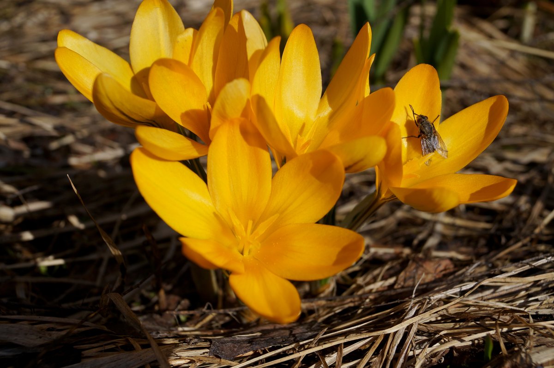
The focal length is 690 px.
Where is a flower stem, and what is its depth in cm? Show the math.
Pixel: (365, 210)
Opposite edges: (342, 227), (393, 194)
Size in the image = √((393 − 342)² + (227 − 194)²) = 61 px
True size ≈ 1.3 cm
Depth = focal length × true size ÷ size in the image = 690 × 1.3 ÷ 61 = 14.7 cm
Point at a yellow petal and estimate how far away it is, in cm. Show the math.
Pixel: (299, 83)
Opposite edges: (294, 146), (302, 24)
Size in the image = √((302 − 294)² + (146 − 24)²) = 122 px
True size ≈ 2.5 cm
Depth = focal length × true size ÷ size in the image = 690 × 2.5 ÷ 122 = 14.1 cm
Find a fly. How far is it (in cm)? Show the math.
Pixel: (428, 136)
Opposite edges: (410, 104), (444, 157)
Size in the image = √((444 − 410)² + (157 − 104)²) = 63 px
True size ≈ 1.3 cm
Depth = focal length × true size ÷ size in the image = 690 × 1.3 ÷ 63 = 14.2 cm
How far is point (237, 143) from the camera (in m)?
0.133
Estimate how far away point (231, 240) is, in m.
0.139
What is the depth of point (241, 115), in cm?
12.9
